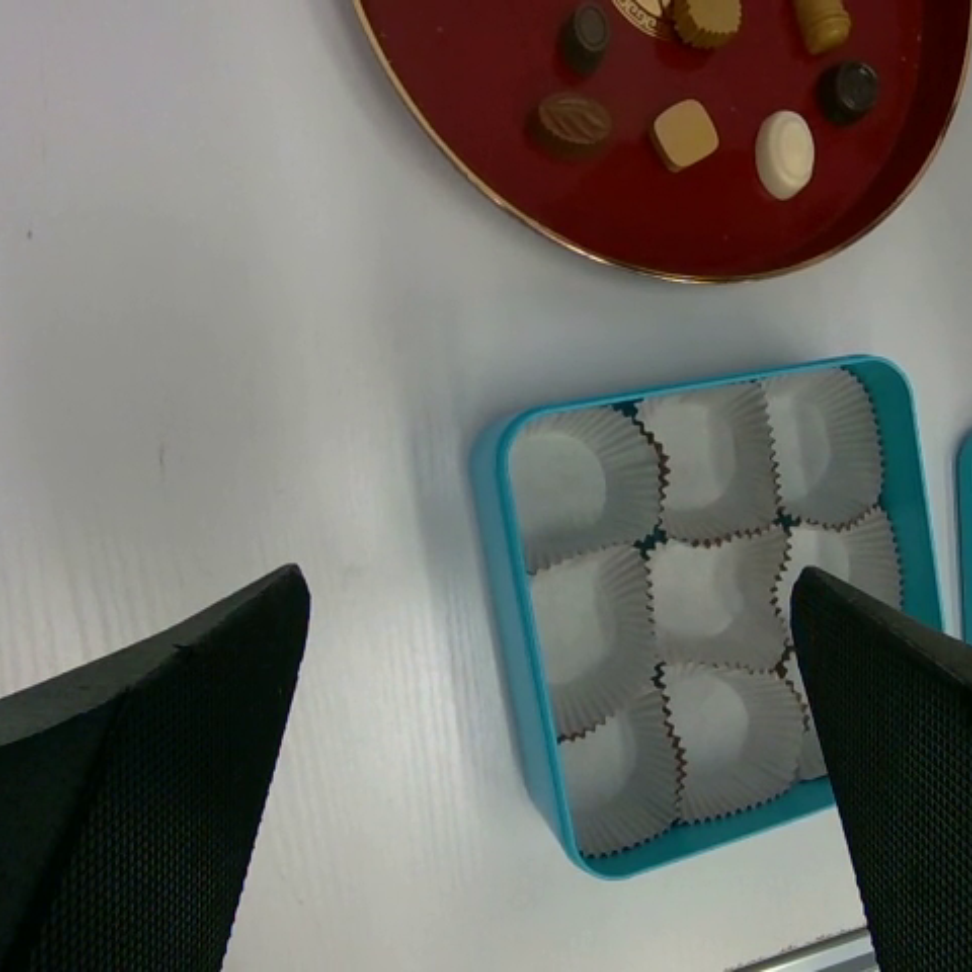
Question: If you counted objects on each side of the photo's vertical midline, which side's count, left or right, would leave out the blue box at pixel (x=904, y=501)?
Answer: Left.

Question: If the robot grabbed at the view's centre and missed the blue box at pixel (x=904, y=501), on which side of the blue box at pixel (x=904, y=501) did that attempt land, right or left?
Answer: Left.

